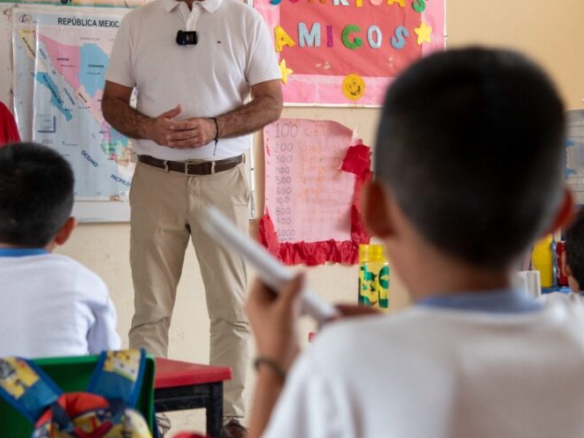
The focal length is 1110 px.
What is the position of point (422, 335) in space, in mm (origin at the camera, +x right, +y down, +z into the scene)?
(103, 93, 899)

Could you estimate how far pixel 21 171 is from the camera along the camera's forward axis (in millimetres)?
2164

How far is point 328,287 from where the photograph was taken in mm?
5047

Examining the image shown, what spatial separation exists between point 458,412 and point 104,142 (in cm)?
379

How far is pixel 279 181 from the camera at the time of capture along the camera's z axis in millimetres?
4872

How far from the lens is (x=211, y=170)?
161 inches

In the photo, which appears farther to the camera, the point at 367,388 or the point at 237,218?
the point at 237,218

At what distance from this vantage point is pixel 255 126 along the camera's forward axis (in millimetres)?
4037

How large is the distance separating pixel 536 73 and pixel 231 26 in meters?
3.24

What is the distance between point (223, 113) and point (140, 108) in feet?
1.07

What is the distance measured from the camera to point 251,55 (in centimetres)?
413

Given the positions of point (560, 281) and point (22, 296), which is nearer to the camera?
point (22, 296)

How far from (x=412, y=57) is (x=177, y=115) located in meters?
1.55

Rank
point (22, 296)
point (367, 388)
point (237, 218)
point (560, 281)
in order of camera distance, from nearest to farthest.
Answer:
1. point (367, 388)
2. point (22, 296)
3. point (237, 218)
4. point (560, 281)

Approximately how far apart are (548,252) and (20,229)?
3.13m

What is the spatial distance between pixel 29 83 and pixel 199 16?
80 cm

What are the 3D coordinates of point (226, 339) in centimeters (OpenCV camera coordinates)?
(-24, 44, 406)

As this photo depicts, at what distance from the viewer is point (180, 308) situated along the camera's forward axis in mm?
4732

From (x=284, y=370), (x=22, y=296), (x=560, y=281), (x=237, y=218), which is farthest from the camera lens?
(x=560, y=281)

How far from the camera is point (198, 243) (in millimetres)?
4113

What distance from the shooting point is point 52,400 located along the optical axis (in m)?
1.66

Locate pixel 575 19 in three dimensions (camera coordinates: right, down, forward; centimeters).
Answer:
(137, -97, 549)

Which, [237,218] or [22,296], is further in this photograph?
[237,218]
